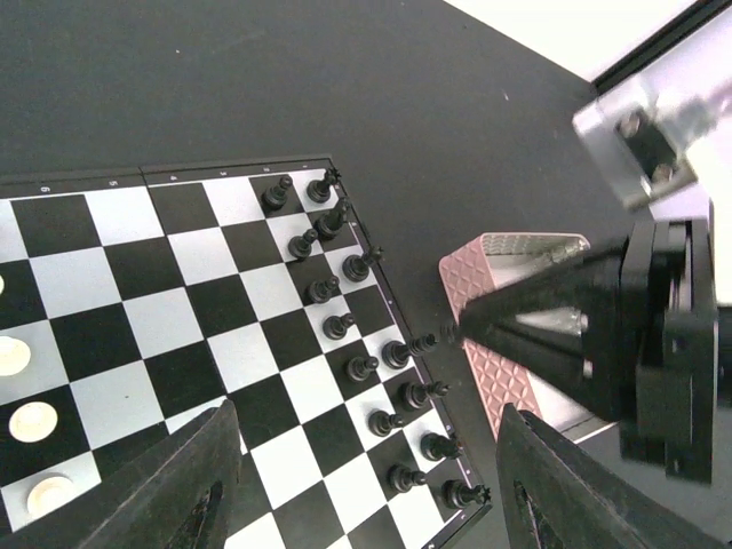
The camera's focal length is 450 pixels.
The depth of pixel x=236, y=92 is 33.9 centimeters.
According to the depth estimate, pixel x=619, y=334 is 16.4 centimeters from the camera.
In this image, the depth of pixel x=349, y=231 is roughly 32.6 centimeters.
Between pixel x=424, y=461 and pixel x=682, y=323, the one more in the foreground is pixel x=682, y=323.
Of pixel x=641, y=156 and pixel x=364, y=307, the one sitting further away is pixel x=364, y=307.
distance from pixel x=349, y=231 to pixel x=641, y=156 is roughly 21.0 centimeters
